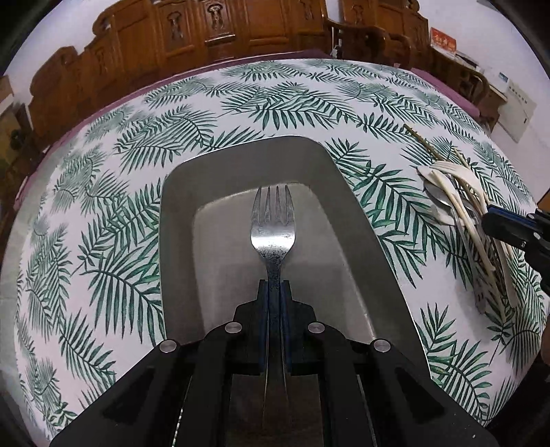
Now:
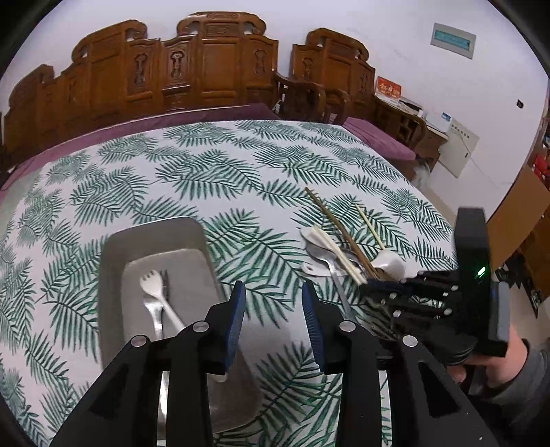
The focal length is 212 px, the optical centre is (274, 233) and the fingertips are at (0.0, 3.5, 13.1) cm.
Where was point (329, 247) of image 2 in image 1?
[448, 190]
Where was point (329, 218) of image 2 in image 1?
[437, 159]
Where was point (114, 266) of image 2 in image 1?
[181, 211]
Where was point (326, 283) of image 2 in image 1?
[450, 232]
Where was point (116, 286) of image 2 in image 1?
[185, 240]
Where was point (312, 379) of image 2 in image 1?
[443, 351]
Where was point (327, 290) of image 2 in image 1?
[452, 241]
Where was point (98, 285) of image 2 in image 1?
[158, 240]
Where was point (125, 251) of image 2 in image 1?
[197, 190]
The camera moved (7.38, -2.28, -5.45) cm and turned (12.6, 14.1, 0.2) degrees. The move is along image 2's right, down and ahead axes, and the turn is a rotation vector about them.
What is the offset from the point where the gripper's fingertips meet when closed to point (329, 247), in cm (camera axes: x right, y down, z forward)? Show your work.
Same point in image 1: (448, 190)
Lens distortion: too large to triangulate
Estimated depth ≈ 27.5 cm
Right of the camera ≈ 7.3 cm
Down from the camera ≈ 1.8 cm
From the fingertips = (right, down, depth) − fingertips = (7.3, 1.8, 27.5) − (0.0, 3.5, 13.1) = (7.3, -1.7, 14.4) cm
Is that point where the fingertips would close? no
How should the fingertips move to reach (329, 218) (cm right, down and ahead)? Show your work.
Same point in image 1: (437, 159)
Lens distortion: too large to triangulate
Estimated depth ≈ 33.2 cm
Right of the camera ≈ 8.9 cm
Down from the camera ≈ -2.5 cm
From the fingertips = (right, down, depth) − fingertips = (8.9, -2.5, 33.2) − (0.0, 3.5, 13.1) = (8.9, -6.0, 20.1) cm
Is that point where the fingertips would close? no
